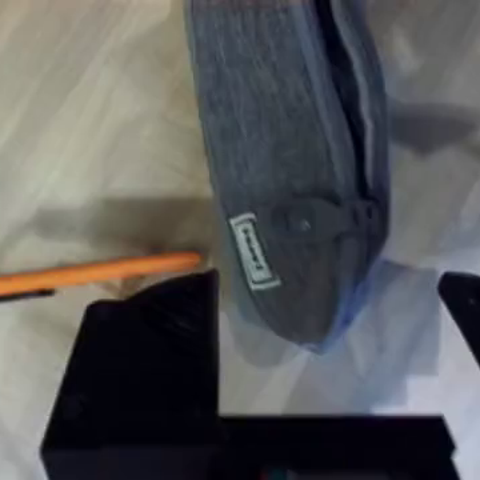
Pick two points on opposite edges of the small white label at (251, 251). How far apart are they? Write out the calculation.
Actual span ≈ 3.7 cm
Edge pixels: (238, 217), (266, 289)
Span in the image = sqrt((266 - 238)^2 + (289 - 217)^2) = 77 px
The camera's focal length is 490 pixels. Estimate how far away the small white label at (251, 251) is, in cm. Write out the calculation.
Distance from the camera = focal length * actual span / span in the image = 490 * 3.7 / 77 = 23.5 cm
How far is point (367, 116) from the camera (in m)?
0.201
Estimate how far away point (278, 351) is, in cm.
27.7
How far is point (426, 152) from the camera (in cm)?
28.8
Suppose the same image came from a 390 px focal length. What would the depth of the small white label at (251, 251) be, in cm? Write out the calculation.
Distance from the camera = focal length * actual span / span in the image = 390 * 3.7 / 77 = 18.7 cm
